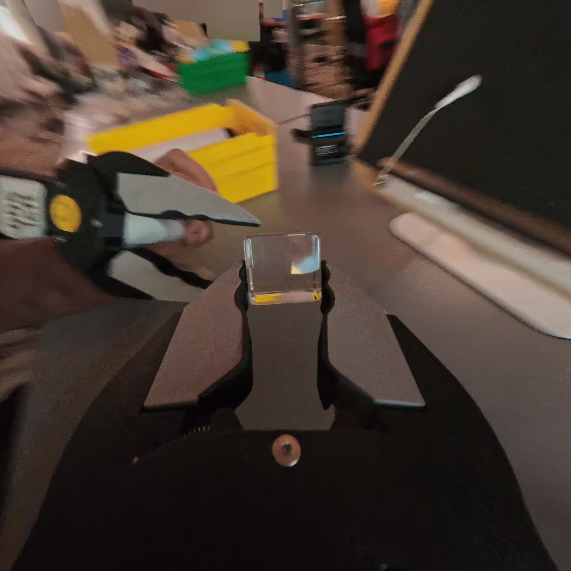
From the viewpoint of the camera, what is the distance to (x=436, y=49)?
0.21m

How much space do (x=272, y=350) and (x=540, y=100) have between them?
0.925 ft

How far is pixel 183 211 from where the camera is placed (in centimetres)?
15.1

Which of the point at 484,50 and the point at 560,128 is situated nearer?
the point at 560,128

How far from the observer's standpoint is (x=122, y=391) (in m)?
0.07

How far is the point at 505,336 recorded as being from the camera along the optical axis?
22.6cm

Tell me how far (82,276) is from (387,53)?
275.2 centimetres

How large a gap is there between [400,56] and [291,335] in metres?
0.30

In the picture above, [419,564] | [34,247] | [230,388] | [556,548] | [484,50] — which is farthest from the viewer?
[34,247]

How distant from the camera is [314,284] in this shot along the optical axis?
125 mm

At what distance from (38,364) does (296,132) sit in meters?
0.64

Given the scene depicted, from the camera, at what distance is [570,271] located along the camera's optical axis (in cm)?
15.1

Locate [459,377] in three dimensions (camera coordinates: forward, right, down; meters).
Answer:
(0.208, 0.151, 0.080)

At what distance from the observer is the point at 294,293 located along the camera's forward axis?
12.5 cm

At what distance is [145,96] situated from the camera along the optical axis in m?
1.08

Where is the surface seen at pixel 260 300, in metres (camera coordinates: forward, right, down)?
(0.125, -0.013, 0.008)

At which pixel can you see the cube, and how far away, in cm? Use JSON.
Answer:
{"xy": [282, 268], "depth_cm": 12.3}

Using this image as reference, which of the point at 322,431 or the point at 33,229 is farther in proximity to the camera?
the point at 33,229
